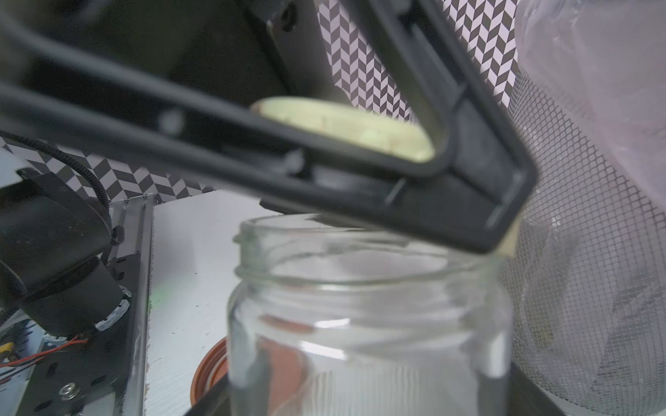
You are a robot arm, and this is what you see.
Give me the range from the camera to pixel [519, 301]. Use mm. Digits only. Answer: 175
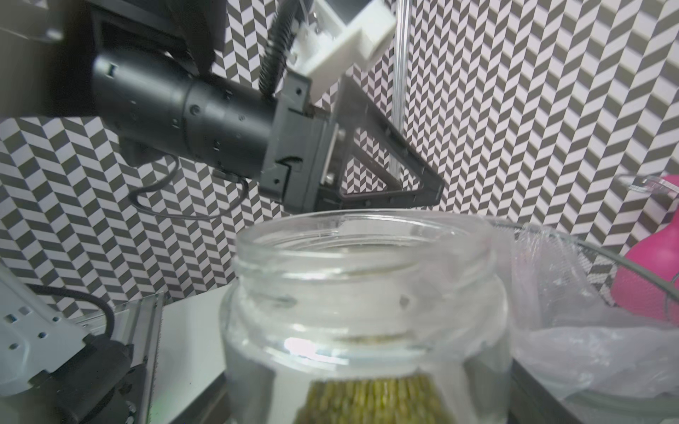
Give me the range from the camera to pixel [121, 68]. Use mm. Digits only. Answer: 129
